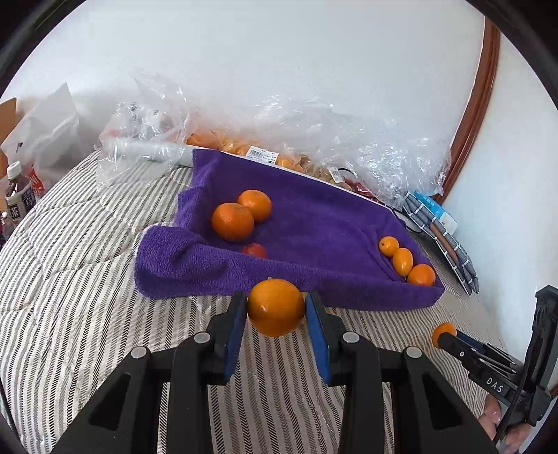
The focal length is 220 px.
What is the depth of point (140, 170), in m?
0.25
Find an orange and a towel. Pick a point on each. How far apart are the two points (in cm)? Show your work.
Orange: pixel (274, 308), depth ≈ 11.4 cm
Towel: pixel (314, 224), depth ≈ 28.7 cm
Gap across the image ≈ 8.0 cm
Depth gap = 28.7 - 11.4 = 17.3 cm
Straight-line distance = √(gap across the image² + depth gap²) = √(8.0² + 17.3²) = 19.1 cm
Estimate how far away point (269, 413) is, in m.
0.10
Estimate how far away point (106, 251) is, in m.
0.15
